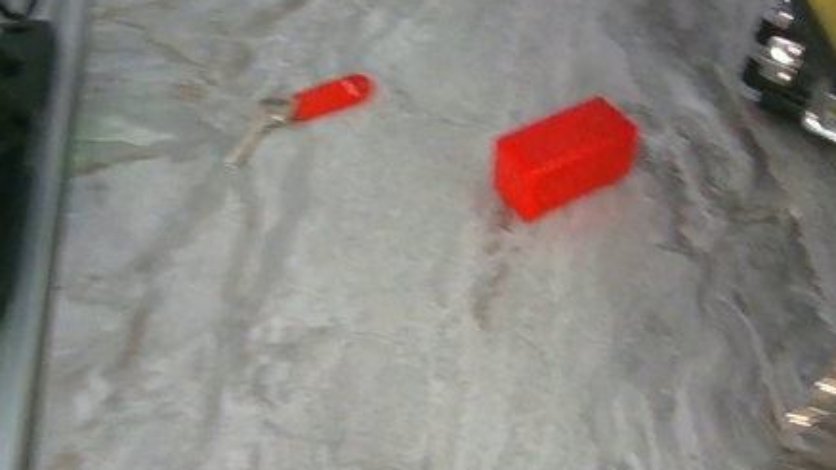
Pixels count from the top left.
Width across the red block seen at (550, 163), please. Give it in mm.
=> 37 mm
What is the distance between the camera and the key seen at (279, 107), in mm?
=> 375 mm
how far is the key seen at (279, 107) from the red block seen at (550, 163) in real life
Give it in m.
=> 0.148 m
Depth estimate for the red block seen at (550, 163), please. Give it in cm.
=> 31.7 cm
